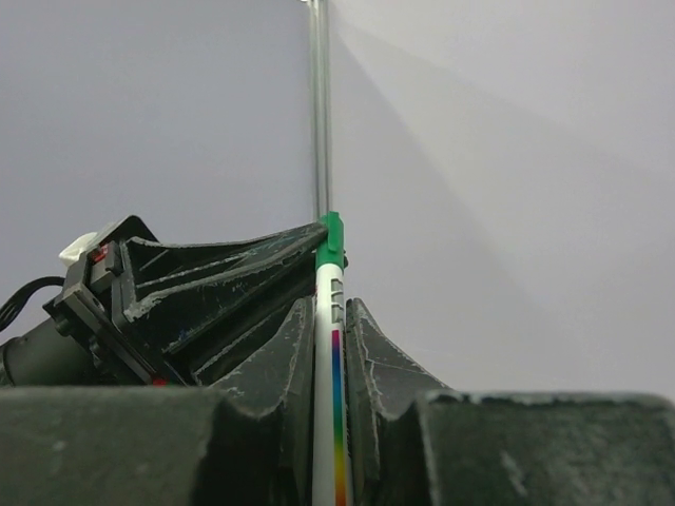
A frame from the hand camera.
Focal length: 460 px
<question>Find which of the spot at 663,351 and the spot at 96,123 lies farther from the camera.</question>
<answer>the spot at 96,123</answer>
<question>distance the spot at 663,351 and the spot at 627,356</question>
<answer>0.044 m</answer>
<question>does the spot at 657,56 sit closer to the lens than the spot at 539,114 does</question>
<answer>yes</answer>
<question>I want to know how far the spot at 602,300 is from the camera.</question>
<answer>0.644 m</answer>
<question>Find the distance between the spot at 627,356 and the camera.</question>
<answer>0.632 m</answer>
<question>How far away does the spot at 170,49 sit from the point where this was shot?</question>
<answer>0.736 m</answer>
